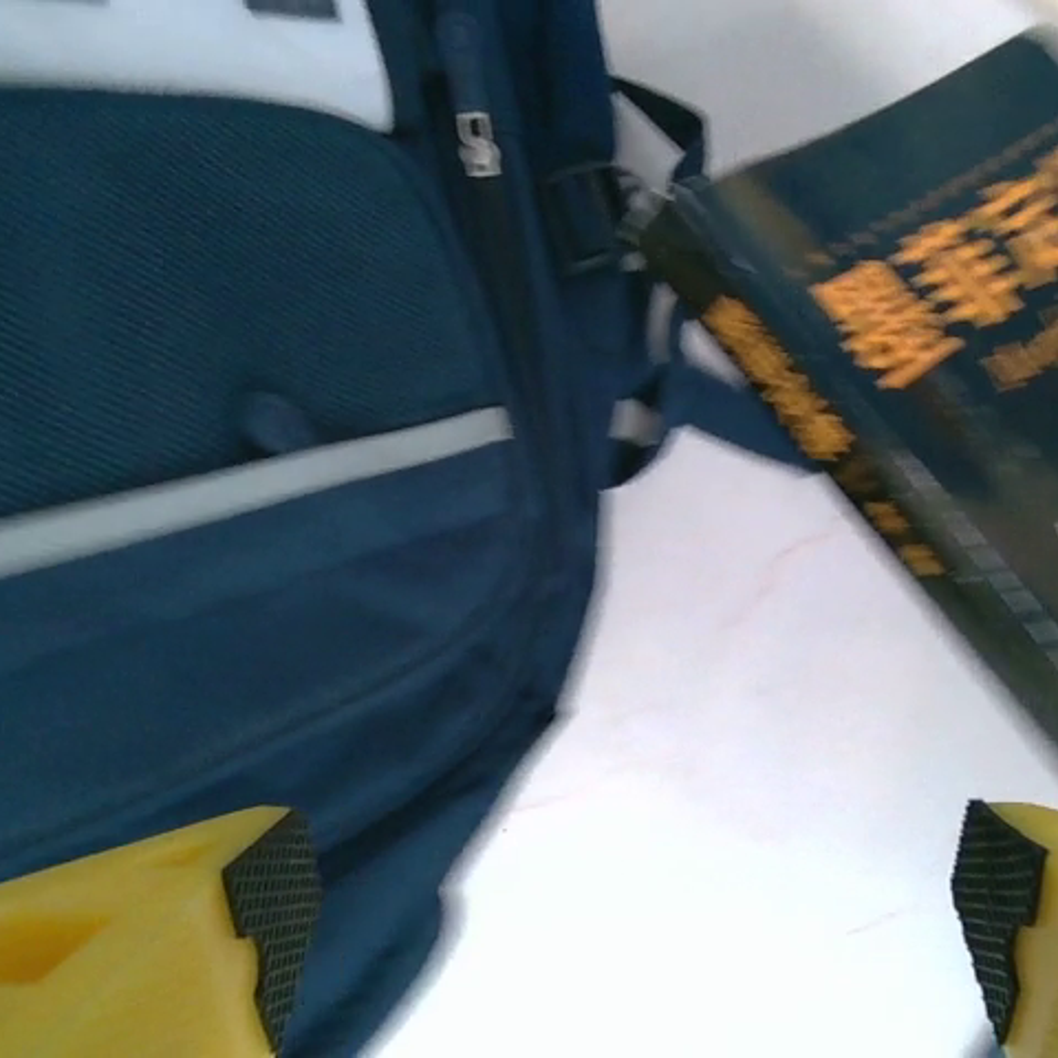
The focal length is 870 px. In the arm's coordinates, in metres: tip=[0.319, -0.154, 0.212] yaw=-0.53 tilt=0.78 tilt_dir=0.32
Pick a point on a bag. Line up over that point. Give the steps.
Bag: pixel (292, 375)
Spot straight below the gripper: (323, 726)
Error right in the image ≈ -0.011 m
Error up in the image ≈ 0.084 m
Image right, in the arm's axes = (cos(yaw), sin(yaw)) = (cos(-0.53), sin(-0.53)) = (0.863, -0.506)
Image up, in the arm's axes = (-sin(yaw), cos(yaw)) = (0.506, 0.863)
Move = error right × image right + error up × image up = -0.011 × (0.863, -0.506) + 0.084 × (0.506, 0.863) = (0.033, 0.078) m
Goal = tip + move = (0.319, -0.154) + (0.033, 0.078) = (0.352, -0.076) m
Distance to move = √(0.033² + 0.078²) = 0.085 m
Lined up before the move (within 0.02 m)? 0.085 ≥ 0.02, so no
